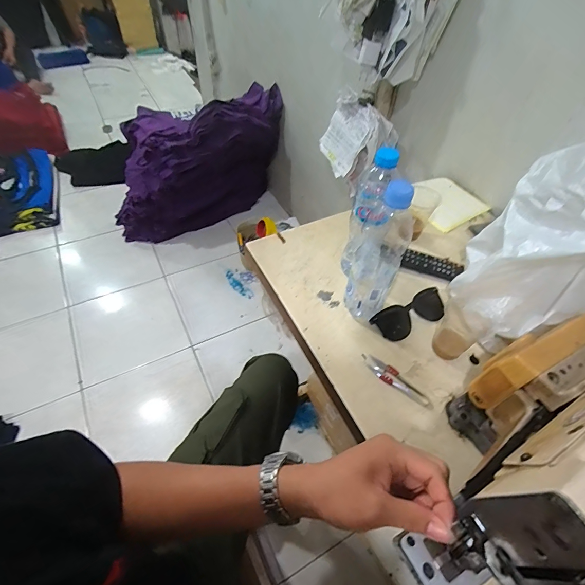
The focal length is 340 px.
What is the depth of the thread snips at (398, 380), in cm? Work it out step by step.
Edge pixels: (362, 356), (432, 405)
Actual span ≈ 12.9 cm
Span in pixels = √((432 - 362)² + (405 - 356)²) = 85 px
Depth = focal length · actual span / span in pixels = 340 · 12.9 / 85 = 51.6 cm
